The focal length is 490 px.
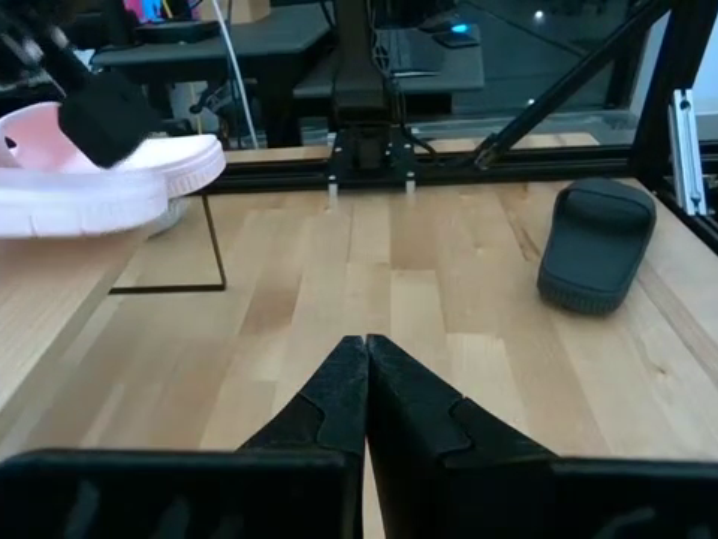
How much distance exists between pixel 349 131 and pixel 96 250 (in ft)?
1.42

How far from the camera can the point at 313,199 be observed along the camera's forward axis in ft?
2.17

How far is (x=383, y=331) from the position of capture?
43.7 centimetres

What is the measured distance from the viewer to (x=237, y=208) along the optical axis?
0.66 meters

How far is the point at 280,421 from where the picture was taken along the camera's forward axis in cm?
6.6

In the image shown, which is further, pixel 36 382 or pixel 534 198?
pixel 534 198

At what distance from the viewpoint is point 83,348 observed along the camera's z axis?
43.3 centimetres

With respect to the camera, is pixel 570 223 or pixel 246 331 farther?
pixel 570 223

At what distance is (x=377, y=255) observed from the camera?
539 mm

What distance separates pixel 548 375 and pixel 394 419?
0.34 m

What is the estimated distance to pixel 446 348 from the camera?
415 mm

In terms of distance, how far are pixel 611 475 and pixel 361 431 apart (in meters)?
0.04

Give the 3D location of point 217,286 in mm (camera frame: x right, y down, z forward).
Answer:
(-151, 18, 504)

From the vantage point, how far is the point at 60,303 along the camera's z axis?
0.24m

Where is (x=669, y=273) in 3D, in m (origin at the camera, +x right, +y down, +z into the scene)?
(0.296, 0.004, 0.486)

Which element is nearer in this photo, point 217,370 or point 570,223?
point 217,370

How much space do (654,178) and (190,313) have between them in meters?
0.59
